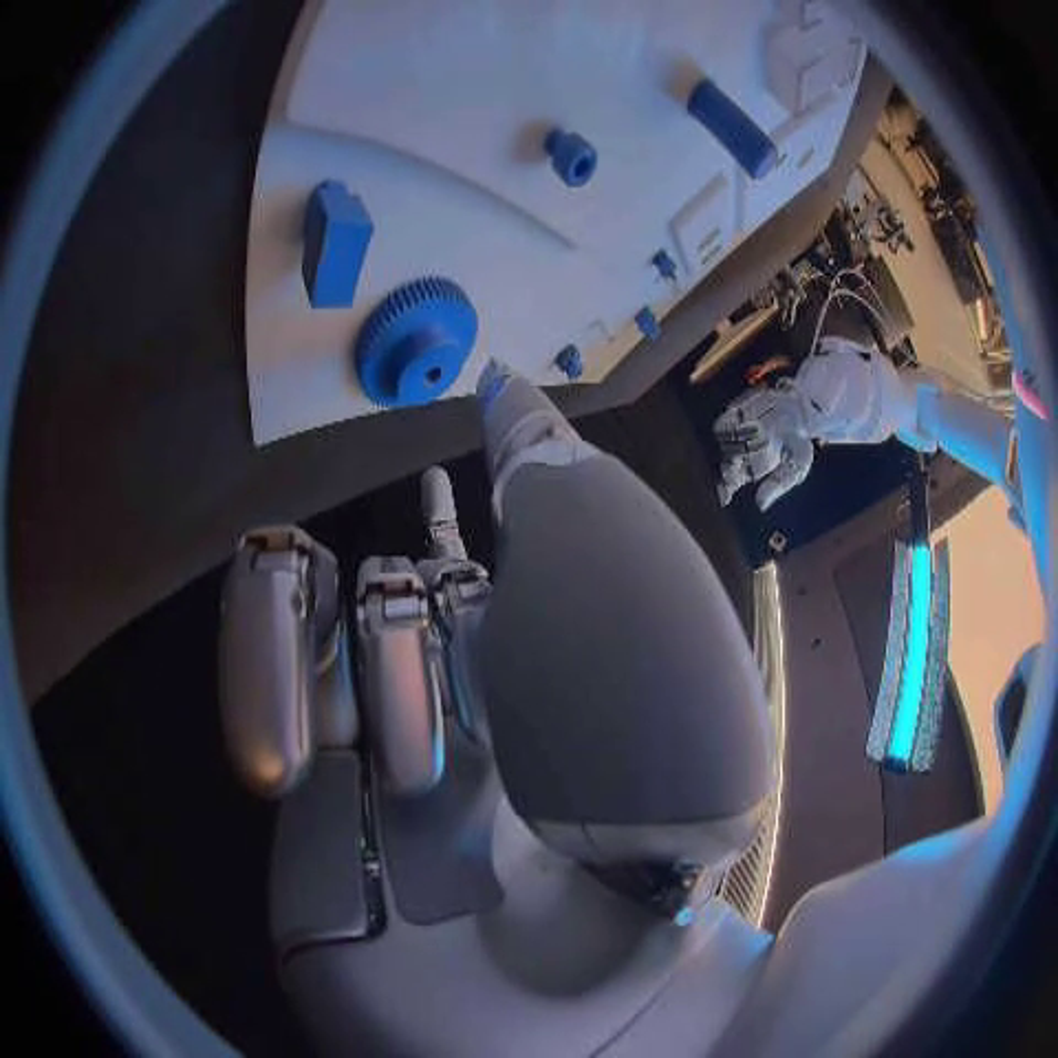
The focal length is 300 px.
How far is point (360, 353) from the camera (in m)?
0.11
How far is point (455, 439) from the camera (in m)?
0.27
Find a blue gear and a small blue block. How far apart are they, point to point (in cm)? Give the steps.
Blue gear: pixel (419, 336), depth ~ 11.1 cm
Small blue block: pixel (340, 230), depth ~ 4.7 cm
Offset across the image ~ 1.0 cm
Depth offset = 11.1 - 4.7 = 6.4 cm
Straight-line distance = sqrt(offset across the image**2 + depth offset**2) = sqrt(1.0**2 + 6.4**2) = 6.5 cm
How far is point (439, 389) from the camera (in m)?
0.14
